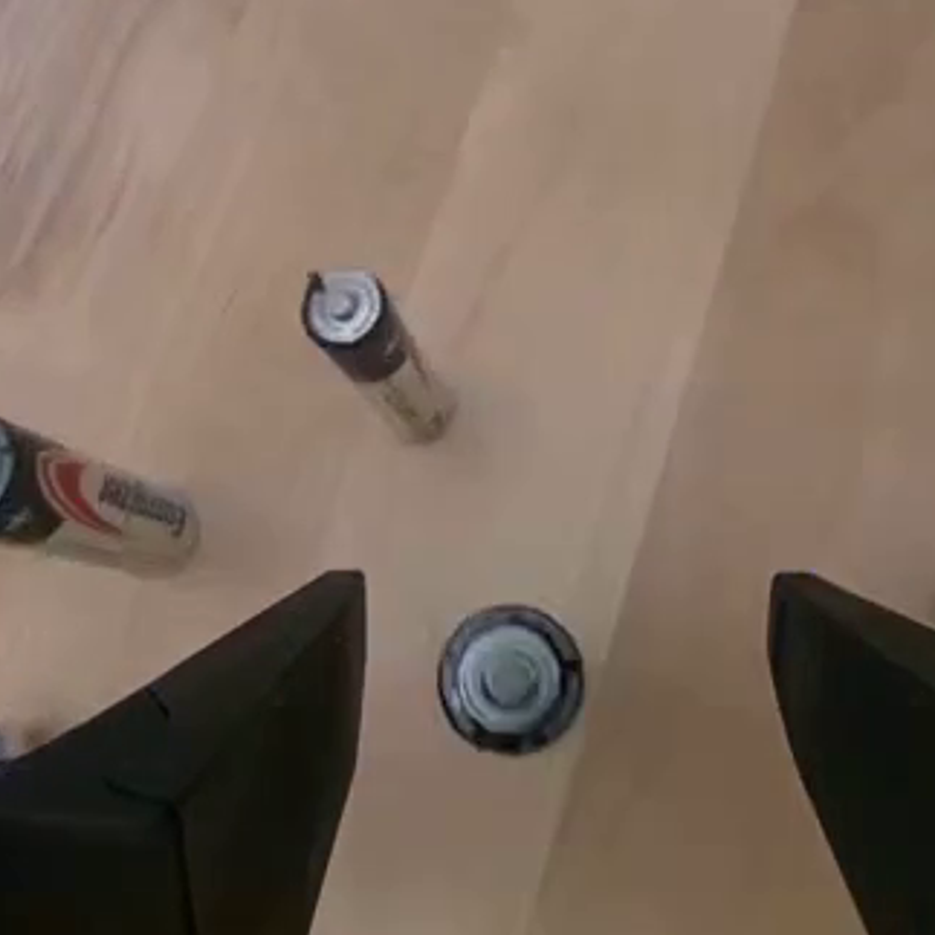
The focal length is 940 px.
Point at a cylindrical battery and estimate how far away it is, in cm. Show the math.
Position in the image: (1, 484)
Opposite edges: (40, 545), (61, 446)
Span in pixels = √((61 − 40)² + (545 − 446)²) = 101 px
Actual span ≈ 1.2 cm
Depth = focal length × actual span / span in pixels = 940 × 1.2 / 101 = 11.2 cm
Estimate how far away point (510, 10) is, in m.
0.169
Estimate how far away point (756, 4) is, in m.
0.162
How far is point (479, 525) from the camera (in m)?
0.149
